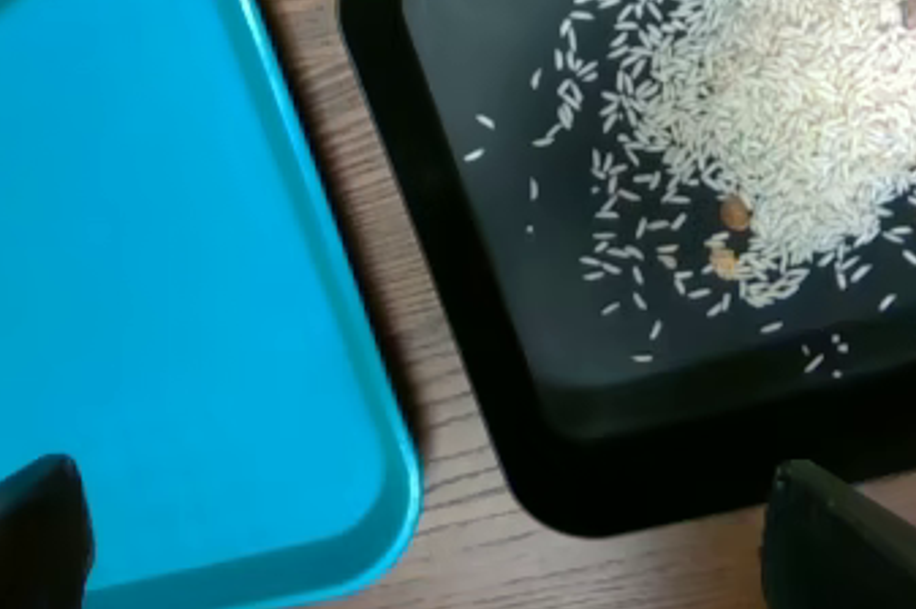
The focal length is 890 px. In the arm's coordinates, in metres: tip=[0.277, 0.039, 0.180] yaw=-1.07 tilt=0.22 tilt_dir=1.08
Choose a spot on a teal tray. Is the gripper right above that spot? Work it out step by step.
Teal tray: pixel (39, 183)
Going straight down, the gripper lands at: (497, 149)
Gap right in the picture ≈ -0.155 m
Gap up in the picture ≈ -0.017 m
Picture right, in the arm's axes = (cos(yaw), sin(yaw)) = (cos(-1.07), sin(-1.07)) = (0.480, -0.877)
Picture up, in the arm's axes = (-sin(yaw), cos(yaw)) = (0.877, 0.480)
Move = gap right × picture right + gap up × picture up = -0.155 × (0.480, -0.877) + (-0.017) × (0.877, 0.480) = (-0.089, 0.128) m
Target = tip + move = (0.277, 0.039) + (-0.089, 0.128) = (0.188, 0.167) m
Distance to move = √((-0.089)² + 0.128²) = 0.156 m
Lined up (within 0.02 m)? 0.156 ≥ 0.02, so no
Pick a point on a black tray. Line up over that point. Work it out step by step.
Black tray: pixel (637, 444)
Going straight down, the gripper lands at: (497, 149)
Gap right in the picture ≈ 0.048 m
Gap up in the picture ≈ -0.097 m
Picture right, in the arm's axes = (cos(yaw), sin(yaw)) = (cos(-1.07), sin(-1.07)) = (0.480, -0.877)
Picture up, in the arm's axes = (-sin(yaw), cos(yaw)) = (0.877, 0.480)
Move = gap right × picture right + gap up × picture up = 0.048 × (0.480, -0.877) + (-0.097) × (0.877, 0.480) = (-0.062, -0.089) m
Target = tip + move = (0.277, 0.039) + (-0.062, -0.089) = (0.215, -0.050) m
Distance to move = √((-0.062)² + (-0.089)²) = 0.108 m
Lined up already (within 0.02 m)? 0.108 ≥ 0.02, so no
